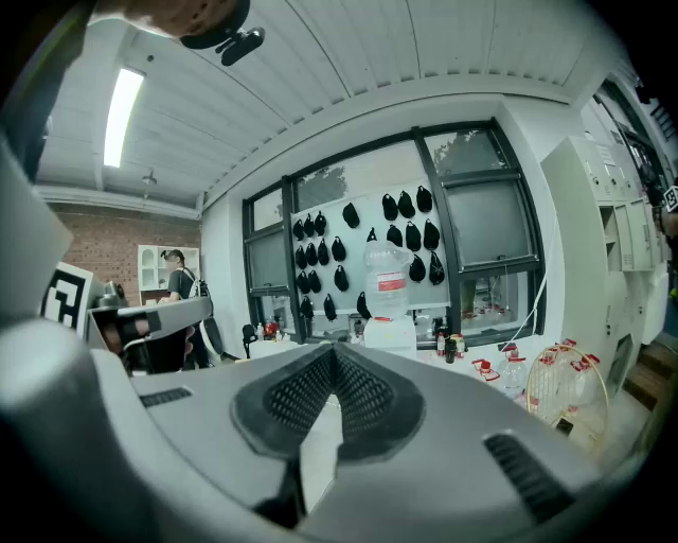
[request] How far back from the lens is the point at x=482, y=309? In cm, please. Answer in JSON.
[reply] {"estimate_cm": 113.0}
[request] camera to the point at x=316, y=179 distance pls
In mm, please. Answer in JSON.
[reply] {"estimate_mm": 1848}
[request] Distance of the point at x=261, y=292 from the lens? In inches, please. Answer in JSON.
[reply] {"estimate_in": 83.7}
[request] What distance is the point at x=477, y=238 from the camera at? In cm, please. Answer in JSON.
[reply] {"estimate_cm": 110.8}
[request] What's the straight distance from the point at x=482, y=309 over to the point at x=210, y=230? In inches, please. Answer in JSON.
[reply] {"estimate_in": 154.3}
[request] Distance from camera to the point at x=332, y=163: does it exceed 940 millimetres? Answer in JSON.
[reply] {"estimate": true}
